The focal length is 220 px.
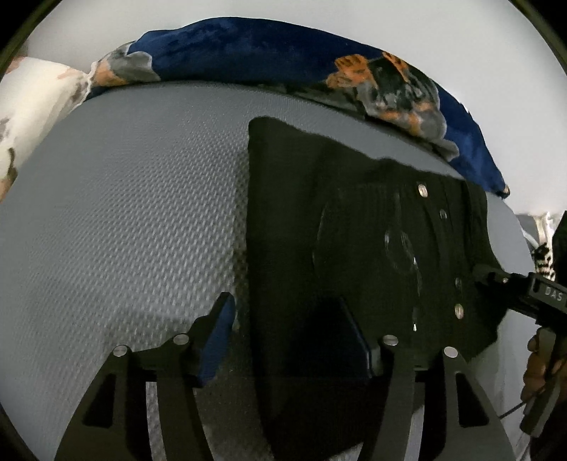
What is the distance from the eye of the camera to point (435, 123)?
264mm

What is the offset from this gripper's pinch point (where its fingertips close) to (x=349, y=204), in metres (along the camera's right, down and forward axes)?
(0.044, -0.059, 0.012)

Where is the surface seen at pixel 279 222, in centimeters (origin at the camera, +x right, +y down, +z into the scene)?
(-0.3, -1.0, 12.1)

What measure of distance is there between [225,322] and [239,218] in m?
0.080

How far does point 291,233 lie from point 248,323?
59 millimetres

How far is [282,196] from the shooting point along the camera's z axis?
0.418 ft

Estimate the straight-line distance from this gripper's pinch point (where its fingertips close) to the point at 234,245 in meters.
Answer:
0.049

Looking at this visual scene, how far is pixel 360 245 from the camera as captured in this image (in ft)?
0.437

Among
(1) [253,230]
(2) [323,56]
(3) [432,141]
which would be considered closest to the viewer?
(1) [253,230]

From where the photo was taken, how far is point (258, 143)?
0.465 feet

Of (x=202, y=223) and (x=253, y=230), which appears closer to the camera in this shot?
(x=253, y=230)

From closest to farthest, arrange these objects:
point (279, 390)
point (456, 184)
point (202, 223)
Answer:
point (279, 390)
point (202, 223)
point (456, 184)

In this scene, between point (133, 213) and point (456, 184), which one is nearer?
point (133, 213)

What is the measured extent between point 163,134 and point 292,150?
0.473ft

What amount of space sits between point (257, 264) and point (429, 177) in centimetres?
18.3

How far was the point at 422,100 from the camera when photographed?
0.248m

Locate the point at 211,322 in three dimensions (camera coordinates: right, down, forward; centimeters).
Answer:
(-3.3, 3.6, 8.8)

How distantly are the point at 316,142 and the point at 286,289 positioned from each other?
0.113 m

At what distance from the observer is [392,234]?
0.469 ft

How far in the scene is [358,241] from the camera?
134 millimetres

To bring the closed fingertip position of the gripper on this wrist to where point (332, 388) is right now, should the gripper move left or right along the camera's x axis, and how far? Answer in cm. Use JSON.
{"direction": "right", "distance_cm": 2.3}

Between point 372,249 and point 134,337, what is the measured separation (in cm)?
16.1

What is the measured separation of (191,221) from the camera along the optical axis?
14.7 cm

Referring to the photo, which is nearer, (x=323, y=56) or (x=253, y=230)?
(x=253, y=230)

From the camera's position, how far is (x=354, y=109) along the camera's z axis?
28.3 centimetres

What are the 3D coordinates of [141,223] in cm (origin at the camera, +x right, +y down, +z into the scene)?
(-10.4, -1.2, 13.5)

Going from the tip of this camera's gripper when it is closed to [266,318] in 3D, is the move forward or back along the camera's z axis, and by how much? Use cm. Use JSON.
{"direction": "back", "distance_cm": 2.9}
